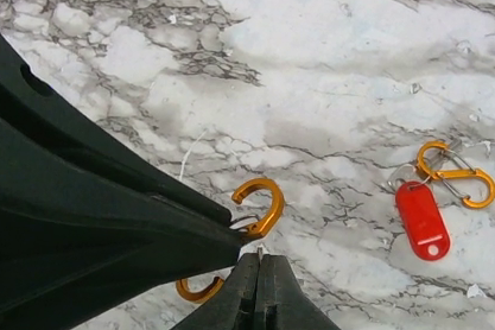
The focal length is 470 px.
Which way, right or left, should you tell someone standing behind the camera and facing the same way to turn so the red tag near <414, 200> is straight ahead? right
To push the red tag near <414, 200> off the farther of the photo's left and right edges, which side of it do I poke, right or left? right
